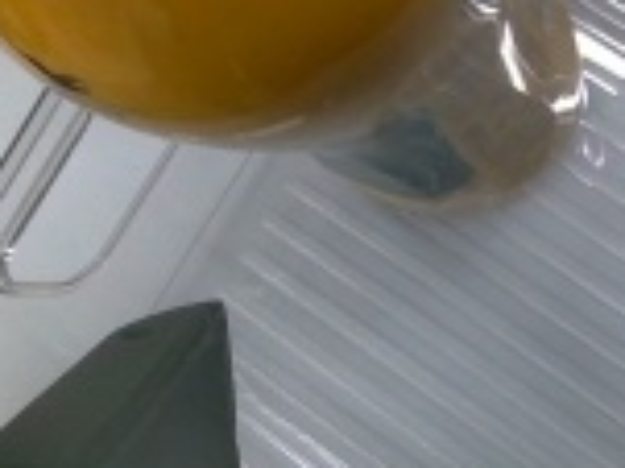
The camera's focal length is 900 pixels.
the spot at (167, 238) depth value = 0.237 metres.
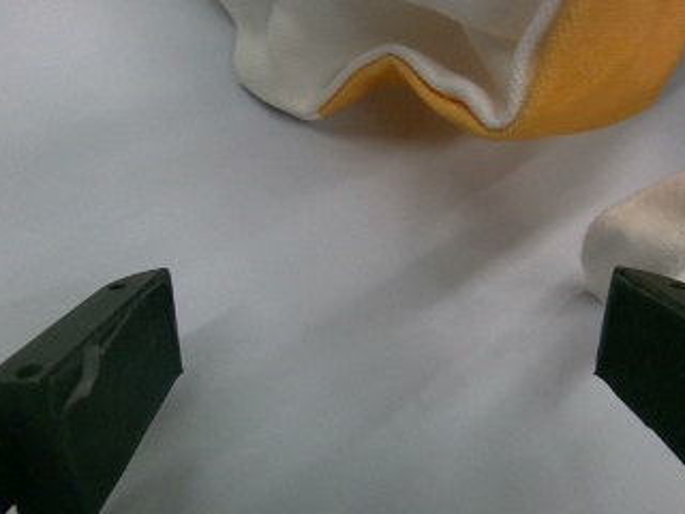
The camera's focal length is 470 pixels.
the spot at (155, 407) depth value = 0.083 metres.
